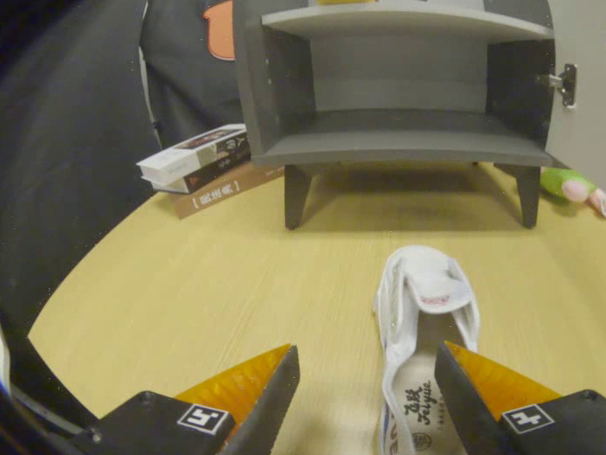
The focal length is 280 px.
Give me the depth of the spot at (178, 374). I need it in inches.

About 8.2in.

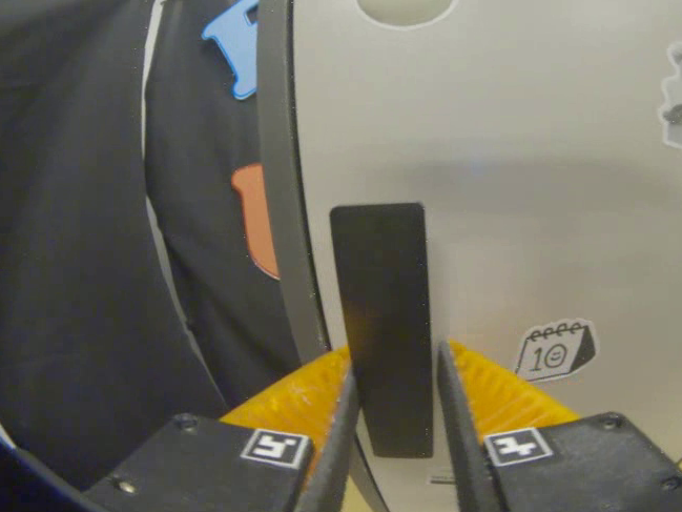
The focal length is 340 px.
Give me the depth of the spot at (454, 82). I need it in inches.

About 4.7in.

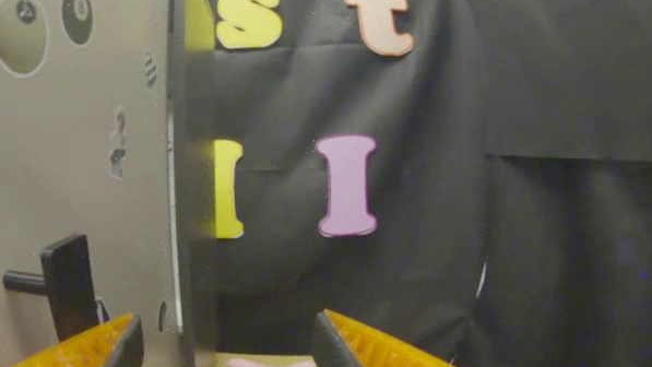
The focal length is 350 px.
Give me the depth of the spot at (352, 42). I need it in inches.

About 36.4in.

